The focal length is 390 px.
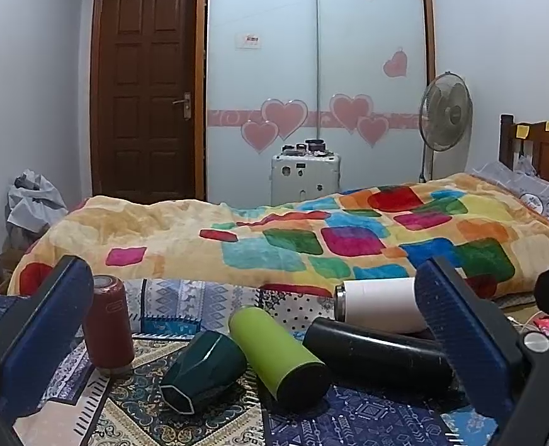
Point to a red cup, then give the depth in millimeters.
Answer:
(108, 326), 410 millimeters

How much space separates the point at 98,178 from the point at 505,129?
282.9 cm

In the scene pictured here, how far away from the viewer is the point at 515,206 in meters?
1.155

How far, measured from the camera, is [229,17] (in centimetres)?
211.3

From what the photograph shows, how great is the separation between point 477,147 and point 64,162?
2710 millimetres

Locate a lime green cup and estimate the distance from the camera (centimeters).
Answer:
(275, 356), 41.1 centimeters

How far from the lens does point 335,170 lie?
2031 mm

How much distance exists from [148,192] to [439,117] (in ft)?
7.100

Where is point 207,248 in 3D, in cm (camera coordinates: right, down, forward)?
(-14.7, 5.7, 84.9)

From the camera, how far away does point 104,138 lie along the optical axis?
9.093 feet

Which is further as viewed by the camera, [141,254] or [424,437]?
[141,254]

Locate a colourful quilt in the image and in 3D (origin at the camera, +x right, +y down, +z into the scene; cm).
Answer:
[318, 239], at (11.4, 4.6, 100.9)

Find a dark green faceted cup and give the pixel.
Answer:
[201,366]

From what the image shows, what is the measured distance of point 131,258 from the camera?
31.46 inches

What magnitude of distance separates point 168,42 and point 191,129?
2.309 feet

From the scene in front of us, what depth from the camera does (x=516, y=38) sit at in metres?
1.468

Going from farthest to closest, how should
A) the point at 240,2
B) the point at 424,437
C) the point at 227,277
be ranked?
1. the point at 240,2
2. the point at 227,277
3. the point at 424,437

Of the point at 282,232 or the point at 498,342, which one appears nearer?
the point at 498,342

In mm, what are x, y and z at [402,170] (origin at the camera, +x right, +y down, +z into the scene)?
(855, -329, 2468)

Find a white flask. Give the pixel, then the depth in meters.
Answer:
[379,304], 0.510 meters

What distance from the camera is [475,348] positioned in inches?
3.27

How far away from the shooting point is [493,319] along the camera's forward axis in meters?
0.084

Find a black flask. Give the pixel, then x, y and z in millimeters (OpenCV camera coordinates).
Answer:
(379, 356), at (119, 157, 414)
